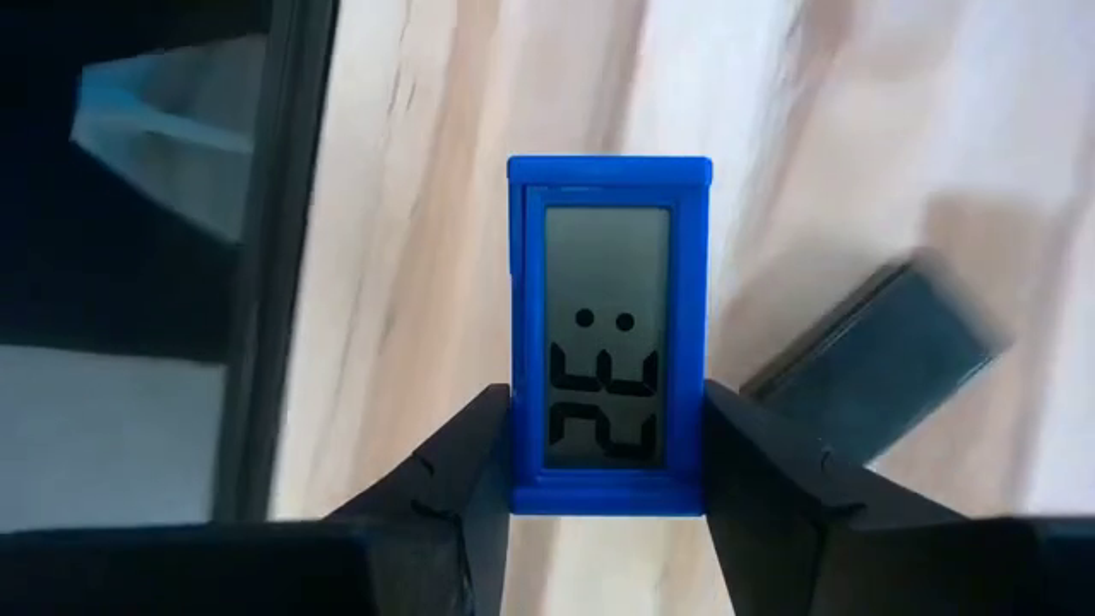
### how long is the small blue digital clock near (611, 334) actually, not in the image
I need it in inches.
Around 2.3 inches, longest side.

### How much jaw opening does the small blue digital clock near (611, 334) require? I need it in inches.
Best guess: 1.3 inches.

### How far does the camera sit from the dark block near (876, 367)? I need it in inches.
That's 5.7 inches.

